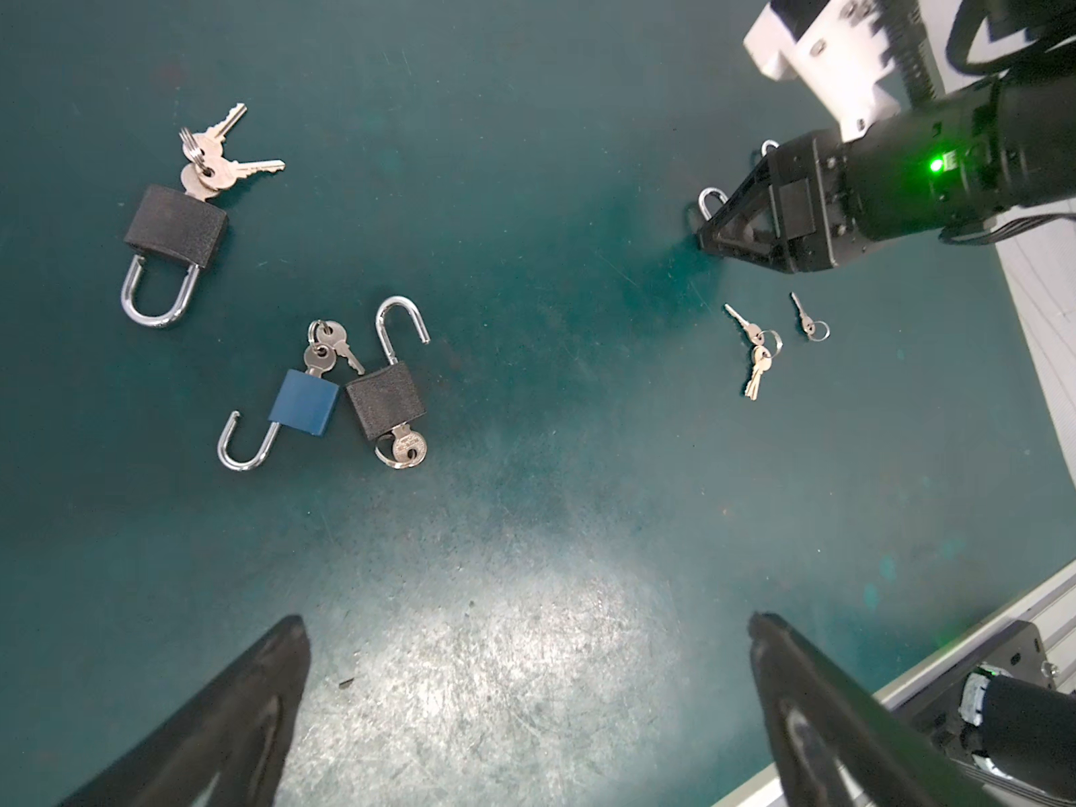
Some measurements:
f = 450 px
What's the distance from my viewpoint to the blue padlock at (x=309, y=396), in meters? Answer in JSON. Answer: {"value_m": 0.214}
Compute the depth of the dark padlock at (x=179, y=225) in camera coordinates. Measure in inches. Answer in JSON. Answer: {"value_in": 8.1}
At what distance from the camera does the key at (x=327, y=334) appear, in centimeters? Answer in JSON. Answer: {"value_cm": 22.9}
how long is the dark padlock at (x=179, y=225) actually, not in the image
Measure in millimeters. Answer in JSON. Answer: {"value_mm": 58}
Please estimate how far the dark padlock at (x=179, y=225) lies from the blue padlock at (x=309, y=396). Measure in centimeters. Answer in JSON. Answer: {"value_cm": 9.1}
